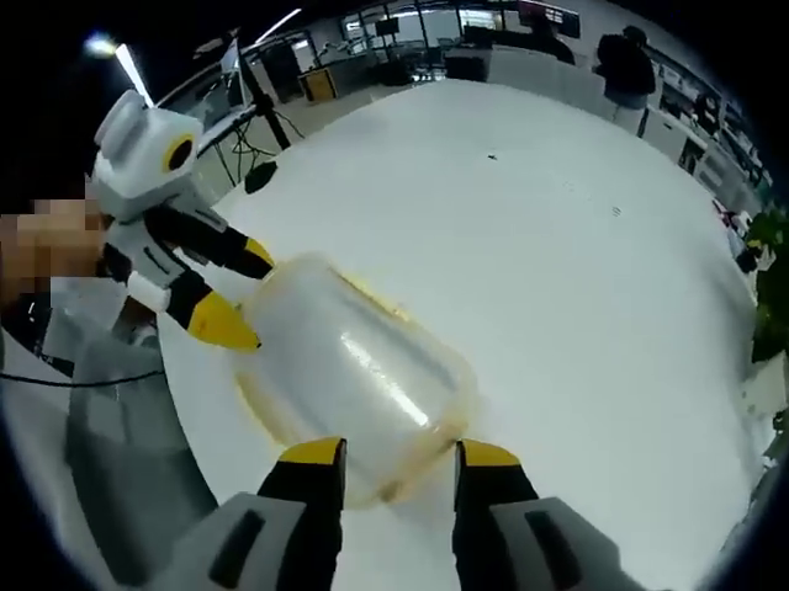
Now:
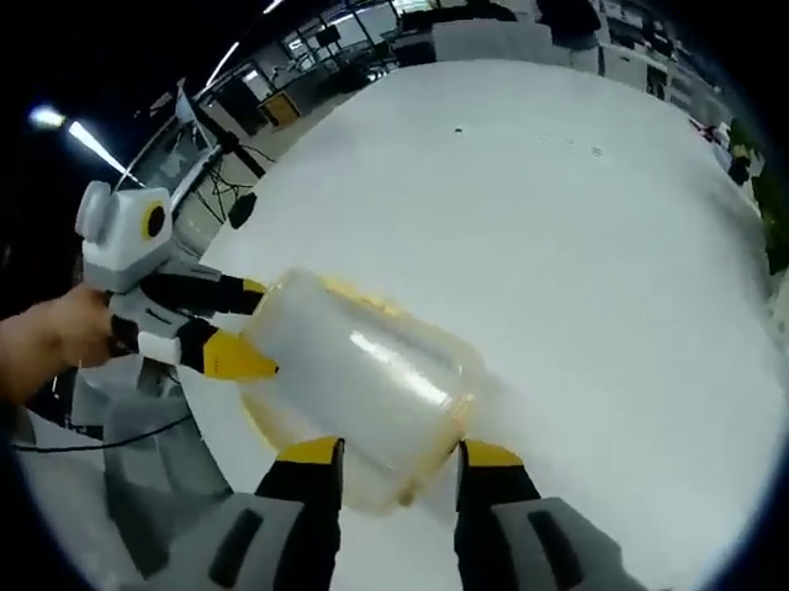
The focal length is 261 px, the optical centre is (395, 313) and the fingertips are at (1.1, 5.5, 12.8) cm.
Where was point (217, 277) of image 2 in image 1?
[222, 228]
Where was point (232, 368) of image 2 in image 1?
[217, 334]
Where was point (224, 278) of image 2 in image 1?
[229, 231]
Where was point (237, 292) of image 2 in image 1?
[238, 249]
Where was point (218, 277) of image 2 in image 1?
[223, 228]
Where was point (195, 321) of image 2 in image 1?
[190, 274]
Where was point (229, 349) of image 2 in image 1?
[221, 316]
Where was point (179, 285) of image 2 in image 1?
[182, 223]
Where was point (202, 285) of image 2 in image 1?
[205, 229]
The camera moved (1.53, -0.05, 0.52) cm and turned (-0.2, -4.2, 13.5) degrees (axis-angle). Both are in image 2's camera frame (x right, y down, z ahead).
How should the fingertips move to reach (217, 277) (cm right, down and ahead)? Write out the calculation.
Same point in image 1: (222, 228)
Lens distortion: too large to triangulate
Estimated depth ≈ 18.5 cm
Right of the camera ≈ -15.3 cm
Down from the camera ≈ -3.1 cm
Offset = (right, down, depth) − fingertips = (-15.3, -3.1, 18.5) − (1.1, 5.5, 12.8) = (-16.4, -8.6, 5.7) cm
Between the fingers? no
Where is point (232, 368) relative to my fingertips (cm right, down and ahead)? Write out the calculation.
Same point in image 1: (217, 334)
Lens distortion: too large to triangulate
Estimated depth ≈ 13.6 cm
Right of the camera ≈ -10.1 cm
Down from the camera ≈ 3.4 cm
Offset = (right, down, depth) − fingertips = (-10.1, 3.4, 13.6) − (1.1, 5.5, 12.8) = (-11.2, -2.1, 0.8) cm
Between the fingers? no
